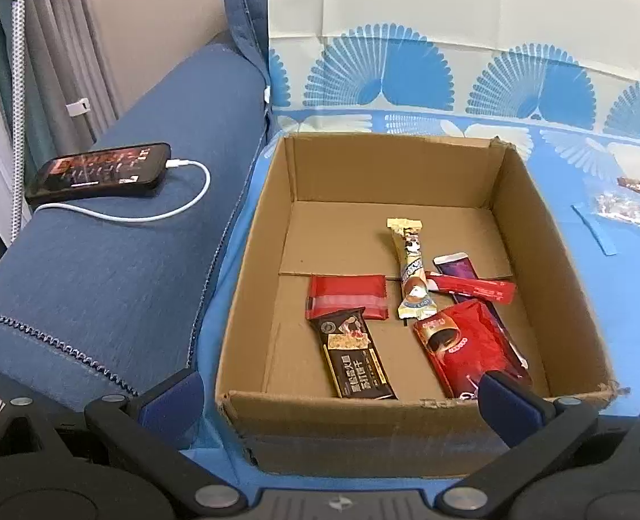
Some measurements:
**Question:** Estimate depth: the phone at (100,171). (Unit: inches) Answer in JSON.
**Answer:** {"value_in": 15.2}

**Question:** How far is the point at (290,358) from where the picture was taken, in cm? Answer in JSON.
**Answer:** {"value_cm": 38.9}

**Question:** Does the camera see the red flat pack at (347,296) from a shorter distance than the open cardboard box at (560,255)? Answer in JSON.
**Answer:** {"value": false}

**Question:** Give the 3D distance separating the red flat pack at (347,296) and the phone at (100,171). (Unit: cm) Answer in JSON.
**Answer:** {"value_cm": 28.8}

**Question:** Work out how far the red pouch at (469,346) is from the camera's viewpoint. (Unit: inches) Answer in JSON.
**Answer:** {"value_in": 14.5}

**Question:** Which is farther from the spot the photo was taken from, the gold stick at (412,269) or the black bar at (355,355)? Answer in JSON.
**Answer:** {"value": "gold stick"}

